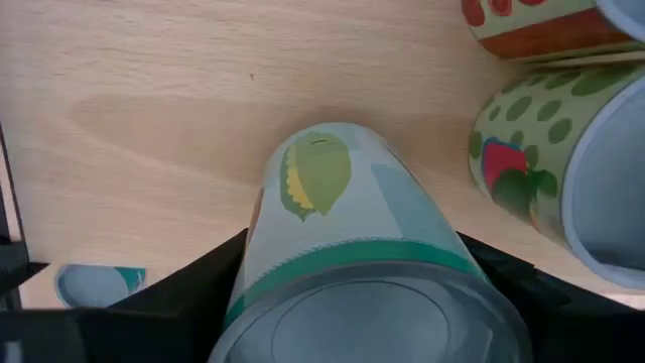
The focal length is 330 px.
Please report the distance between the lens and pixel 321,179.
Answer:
The depth of pixel 321,179 is 0.09 m.
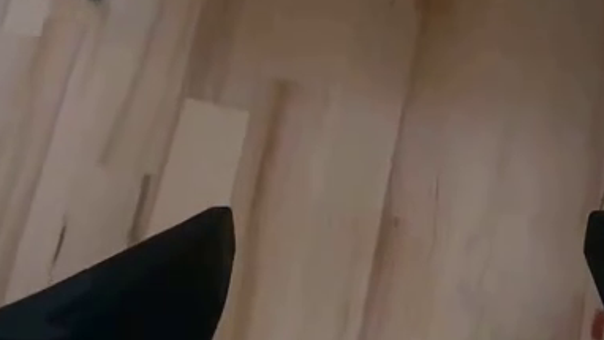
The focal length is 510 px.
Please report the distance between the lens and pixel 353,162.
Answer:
The depth of pixel 353,162 is 0.32 m.
